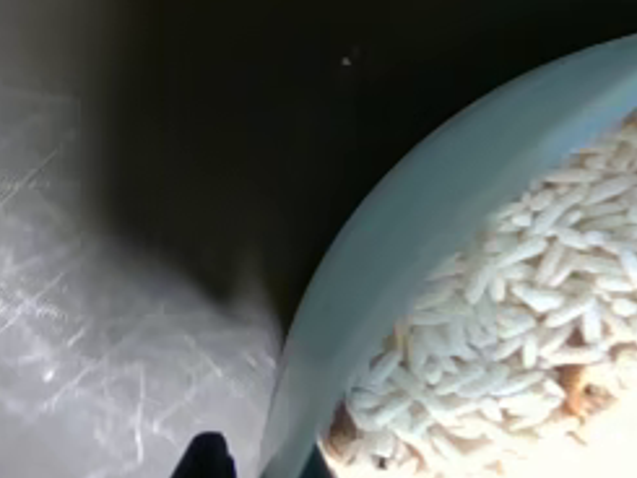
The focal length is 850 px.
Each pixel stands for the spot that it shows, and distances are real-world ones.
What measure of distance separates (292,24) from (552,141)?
0.111ft

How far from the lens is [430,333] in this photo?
0.11 meters

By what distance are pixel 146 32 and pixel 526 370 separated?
2.54 inches

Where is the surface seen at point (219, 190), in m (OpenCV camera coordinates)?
(-0.013, -0.006, 0.108)

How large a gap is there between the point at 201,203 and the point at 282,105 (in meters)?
0.02

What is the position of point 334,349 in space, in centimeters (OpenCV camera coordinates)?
(0.2, 1.3, 10.5)

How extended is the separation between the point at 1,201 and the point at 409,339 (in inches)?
2.18

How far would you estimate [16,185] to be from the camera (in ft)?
0.34

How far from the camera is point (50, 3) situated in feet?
0.32

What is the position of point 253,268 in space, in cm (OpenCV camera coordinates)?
(-0.9, 0.4, 11.2)

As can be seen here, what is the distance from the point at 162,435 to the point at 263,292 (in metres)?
0.03

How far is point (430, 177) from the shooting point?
0.11 metres

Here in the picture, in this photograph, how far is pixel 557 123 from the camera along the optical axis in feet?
0.34

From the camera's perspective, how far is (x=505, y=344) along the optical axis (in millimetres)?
111

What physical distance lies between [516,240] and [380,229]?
0.02 metres

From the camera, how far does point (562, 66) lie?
105mm

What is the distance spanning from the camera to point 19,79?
10.0cm

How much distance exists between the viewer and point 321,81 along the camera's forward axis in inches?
4.10
